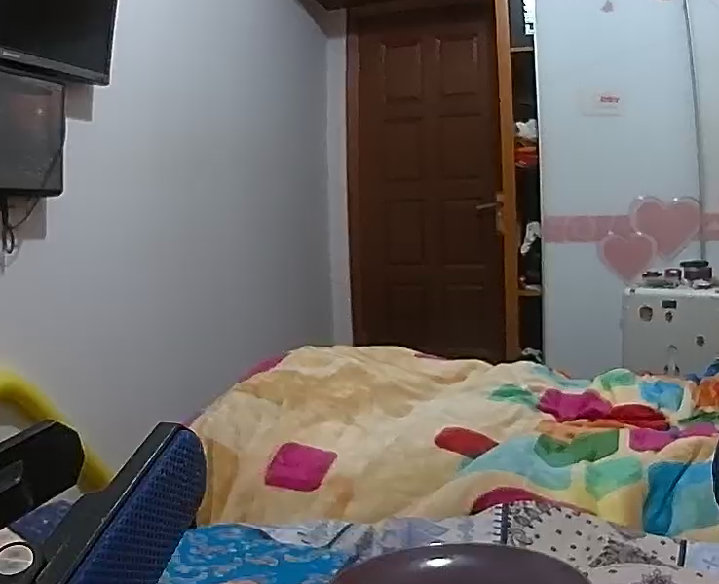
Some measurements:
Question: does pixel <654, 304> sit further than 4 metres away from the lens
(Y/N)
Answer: N.

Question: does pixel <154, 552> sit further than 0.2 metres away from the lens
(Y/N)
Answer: N.

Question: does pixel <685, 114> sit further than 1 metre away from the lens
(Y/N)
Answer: Y.

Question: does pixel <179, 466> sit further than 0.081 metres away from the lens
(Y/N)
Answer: Y.

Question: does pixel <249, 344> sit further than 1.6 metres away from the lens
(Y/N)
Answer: Y.

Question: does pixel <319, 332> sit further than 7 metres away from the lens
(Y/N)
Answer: N.

